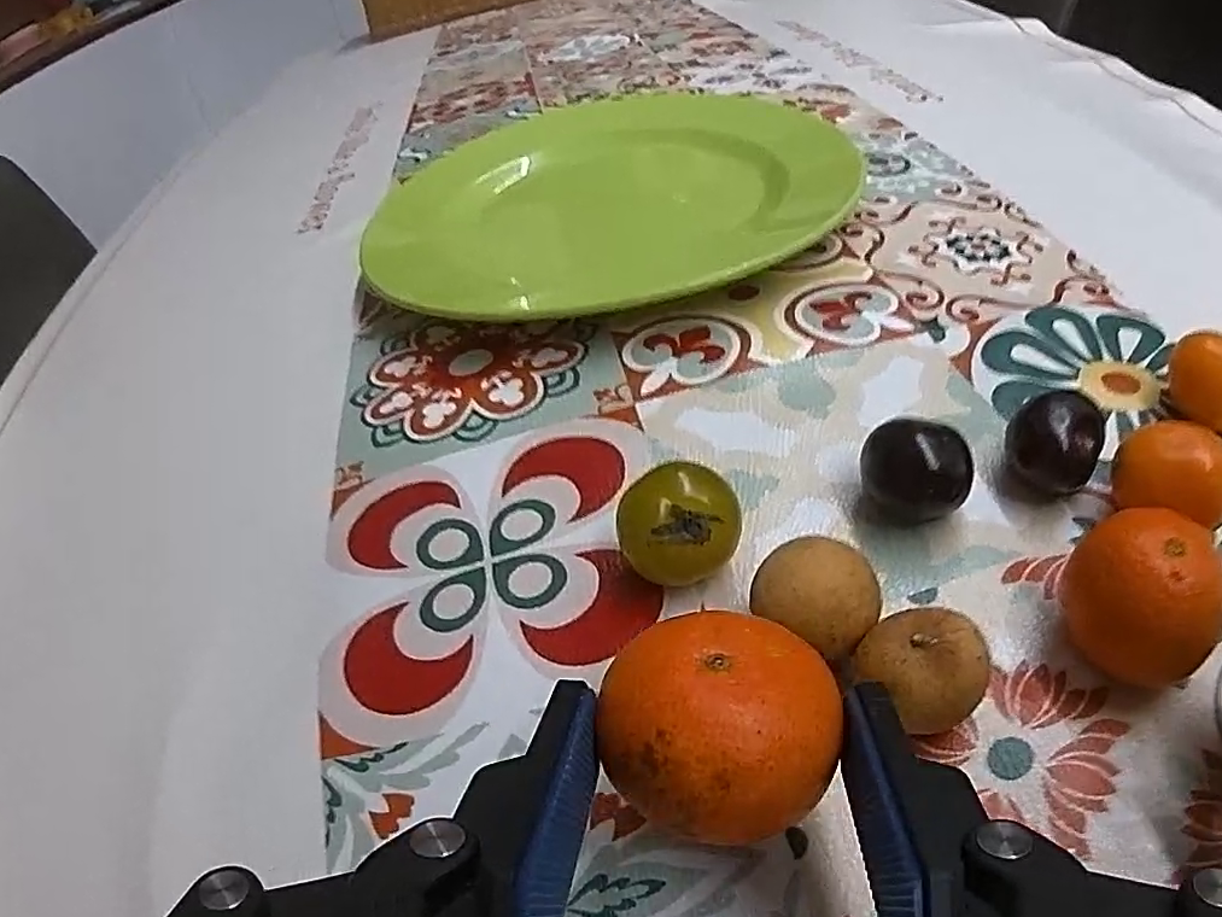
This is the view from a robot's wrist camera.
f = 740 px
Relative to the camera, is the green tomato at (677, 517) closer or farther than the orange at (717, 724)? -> farther
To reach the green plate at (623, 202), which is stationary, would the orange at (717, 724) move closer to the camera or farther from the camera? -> farther
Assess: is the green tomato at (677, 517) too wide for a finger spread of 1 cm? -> Yes
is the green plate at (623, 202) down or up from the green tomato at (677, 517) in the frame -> up
